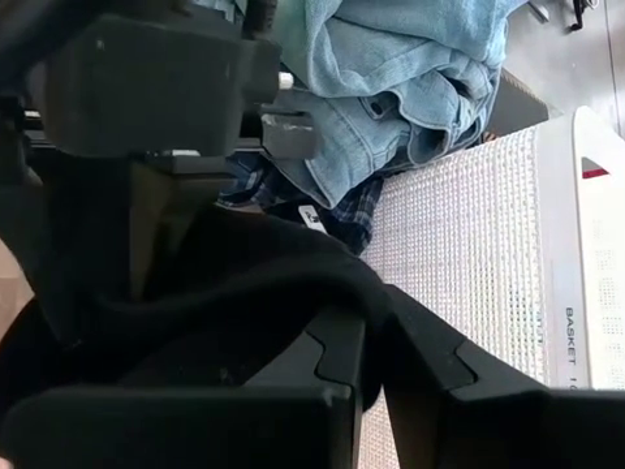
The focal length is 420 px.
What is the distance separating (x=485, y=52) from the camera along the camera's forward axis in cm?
25.5

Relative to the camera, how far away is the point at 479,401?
5.1cm

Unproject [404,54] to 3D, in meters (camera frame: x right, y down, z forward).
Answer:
(0.054, -0.106, 0.246)

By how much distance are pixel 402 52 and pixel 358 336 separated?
218 millimetres

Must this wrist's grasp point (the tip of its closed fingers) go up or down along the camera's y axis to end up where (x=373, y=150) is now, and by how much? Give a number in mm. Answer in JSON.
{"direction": "up", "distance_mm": 73}

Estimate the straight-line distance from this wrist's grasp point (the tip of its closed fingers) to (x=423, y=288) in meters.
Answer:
0.191

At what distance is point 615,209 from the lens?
418mm

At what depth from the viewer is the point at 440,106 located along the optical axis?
272mm

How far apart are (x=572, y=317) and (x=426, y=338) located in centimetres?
18.3

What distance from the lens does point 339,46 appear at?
0.800 ft

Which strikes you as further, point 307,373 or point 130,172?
point 130,172

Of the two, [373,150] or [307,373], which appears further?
[373,150]

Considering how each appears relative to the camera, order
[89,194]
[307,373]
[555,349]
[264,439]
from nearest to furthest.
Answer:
[264,439] → [307,373] → [89,194] → [555,349]

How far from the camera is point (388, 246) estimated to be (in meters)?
0.318

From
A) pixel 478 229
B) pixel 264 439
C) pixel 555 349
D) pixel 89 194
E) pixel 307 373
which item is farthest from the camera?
pixel 478 229

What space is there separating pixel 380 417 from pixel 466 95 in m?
0.240

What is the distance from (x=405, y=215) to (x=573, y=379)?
0.490 ft

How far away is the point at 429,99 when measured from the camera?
0.269 meters

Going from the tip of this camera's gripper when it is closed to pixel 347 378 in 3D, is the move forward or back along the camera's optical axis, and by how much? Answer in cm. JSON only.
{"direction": "back", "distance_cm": 4.9}

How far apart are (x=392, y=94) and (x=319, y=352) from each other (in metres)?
0.240

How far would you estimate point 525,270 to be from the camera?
0.236 meters

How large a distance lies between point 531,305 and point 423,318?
18.4 cm

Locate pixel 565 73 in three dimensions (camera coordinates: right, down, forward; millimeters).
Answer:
(1968, -1248, 3182)

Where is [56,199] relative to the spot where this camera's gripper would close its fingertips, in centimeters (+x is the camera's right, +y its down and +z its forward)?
(-8.8, -2.8, 1.4)

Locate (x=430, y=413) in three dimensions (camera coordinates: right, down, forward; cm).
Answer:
(1.9, 2.9, 6.8)

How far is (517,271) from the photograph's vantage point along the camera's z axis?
0.240m

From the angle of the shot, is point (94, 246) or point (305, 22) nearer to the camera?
point (94, 246)
